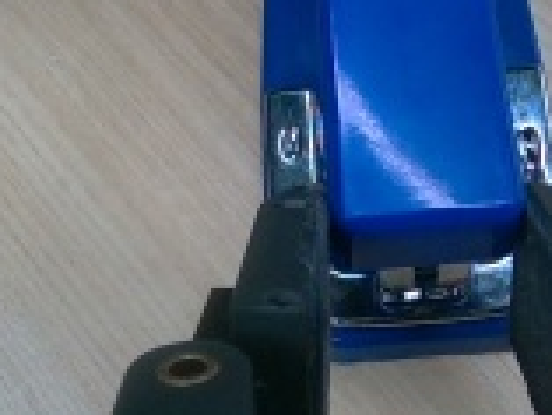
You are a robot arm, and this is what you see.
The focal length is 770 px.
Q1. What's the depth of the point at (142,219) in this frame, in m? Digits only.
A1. 0.162

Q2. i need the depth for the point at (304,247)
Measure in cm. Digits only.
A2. 8.3

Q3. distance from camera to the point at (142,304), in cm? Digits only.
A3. 15.7

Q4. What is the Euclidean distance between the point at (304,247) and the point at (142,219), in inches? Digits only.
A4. 3.3

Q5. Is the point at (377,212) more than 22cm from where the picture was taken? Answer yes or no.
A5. no

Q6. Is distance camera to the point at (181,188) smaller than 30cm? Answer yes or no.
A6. yes

